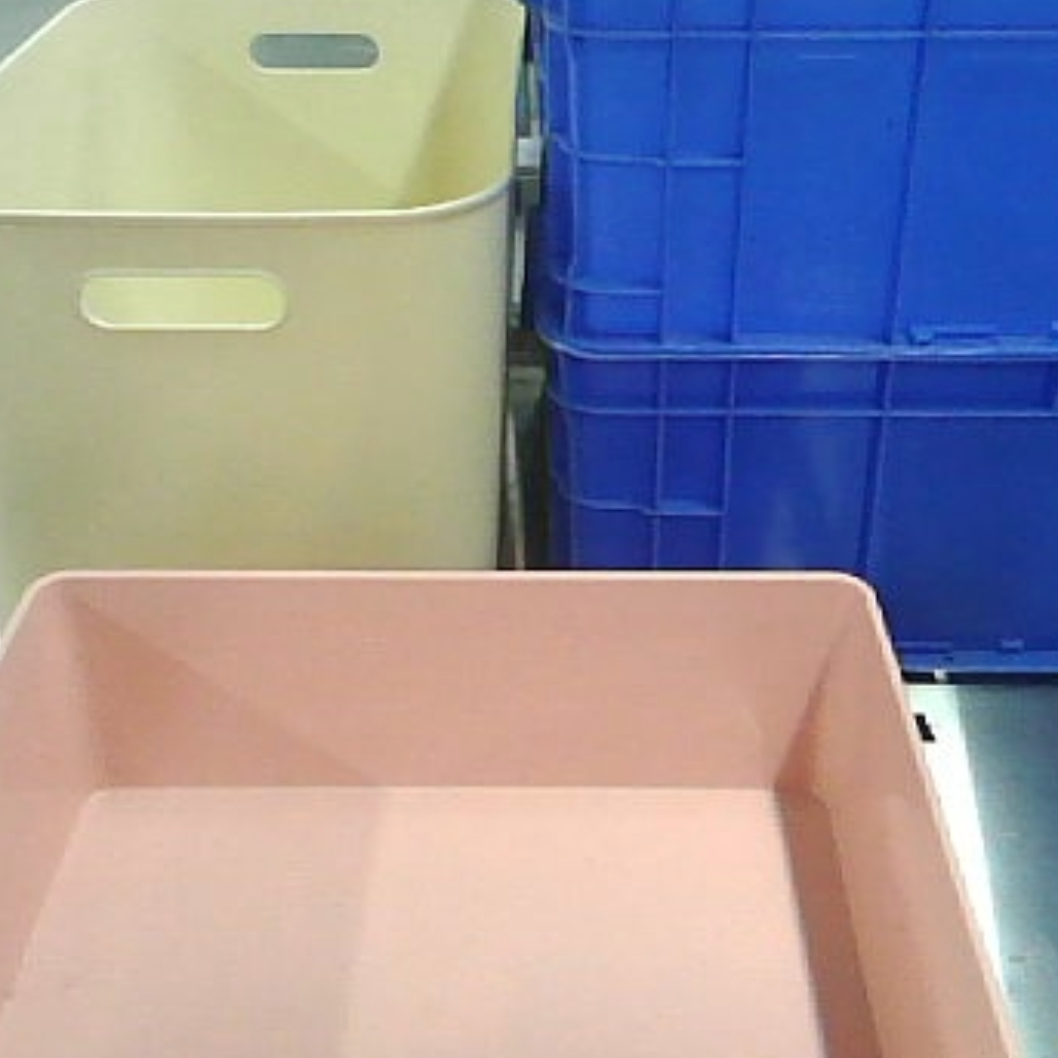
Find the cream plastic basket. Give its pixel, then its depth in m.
(189, 291), 0.948 m
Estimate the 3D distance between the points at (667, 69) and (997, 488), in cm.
23.4
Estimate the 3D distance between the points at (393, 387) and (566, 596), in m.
0.107
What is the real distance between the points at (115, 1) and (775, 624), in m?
0.546
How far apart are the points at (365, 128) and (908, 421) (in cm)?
42.3
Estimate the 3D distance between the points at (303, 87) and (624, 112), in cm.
37.7
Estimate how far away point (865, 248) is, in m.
0.601
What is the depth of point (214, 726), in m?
0.609
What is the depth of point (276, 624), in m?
0.589
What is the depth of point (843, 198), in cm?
59.1
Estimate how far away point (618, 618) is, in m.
0.588
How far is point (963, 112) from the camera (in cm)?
57.8
